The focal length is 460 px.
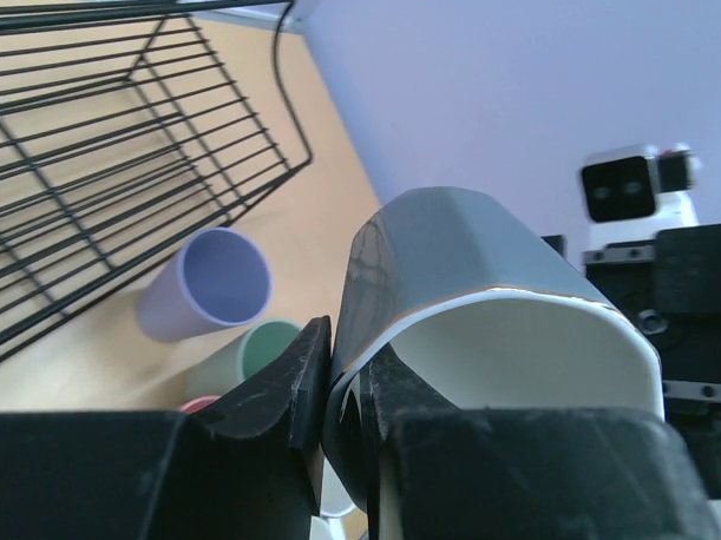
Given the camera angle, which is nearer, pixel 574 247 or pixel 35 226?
pixel 35 226

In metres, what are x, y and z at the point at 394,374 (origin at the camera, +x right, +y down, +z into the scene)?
(0.007, 0.022, 0.096)

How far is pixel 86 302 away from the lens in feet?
1.369

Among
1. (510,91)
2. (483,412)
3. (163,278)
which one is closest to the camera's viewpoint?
(483,412)

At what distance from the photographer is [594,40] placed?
0.584m

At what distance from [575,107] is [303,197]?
39.0cm

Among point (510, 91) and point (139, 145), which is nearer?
point (139, 145)

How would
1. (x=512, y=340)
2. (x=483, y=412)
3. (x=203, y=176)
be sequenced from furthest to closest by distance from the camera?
(x=203, y=176) → (x=512, y=340) → (x=483, y=412)

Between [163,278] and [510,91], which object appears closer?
[163,278]

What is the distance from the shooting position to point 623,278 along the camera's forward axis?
27.3 centimetres

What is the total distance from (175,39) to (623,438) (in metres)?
0.689

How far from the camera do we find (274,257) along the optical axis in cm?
59.5

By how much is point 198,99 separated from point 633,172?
1.673 feet

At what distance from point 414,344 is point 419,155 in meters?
0.631

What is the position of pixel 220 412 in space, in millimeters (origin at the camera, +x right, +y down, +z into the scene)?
(-23, 23, 76)

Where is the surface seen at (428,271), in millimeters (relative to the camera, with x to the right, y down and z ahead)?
(16, 0, 111)

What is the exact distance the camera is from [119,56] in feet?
1.702

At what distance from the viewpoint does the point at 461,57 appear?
68.0 cm

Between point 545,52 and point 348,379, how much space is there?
654mm

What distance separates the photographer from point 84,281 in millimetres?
421

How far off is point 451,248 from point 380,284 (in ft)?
0.068

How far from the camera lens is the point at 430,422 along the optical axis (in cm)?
3.3

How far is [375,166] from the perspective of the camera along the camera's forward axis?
808 mm
